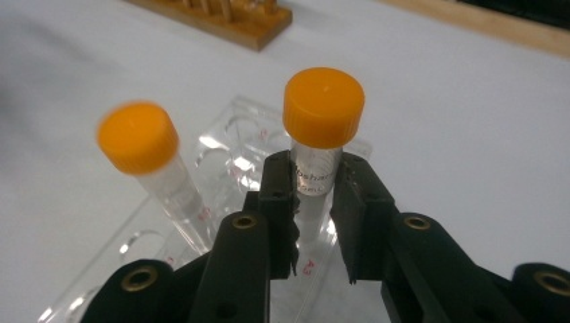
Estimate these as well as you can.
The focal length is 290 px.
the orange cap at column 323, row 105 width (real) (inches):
0.6
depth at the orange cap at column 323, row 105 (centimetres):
6.0
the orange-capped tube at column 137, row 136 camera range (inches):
3.2
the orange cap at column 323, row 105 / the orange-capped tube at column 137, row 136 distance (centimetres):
5.4
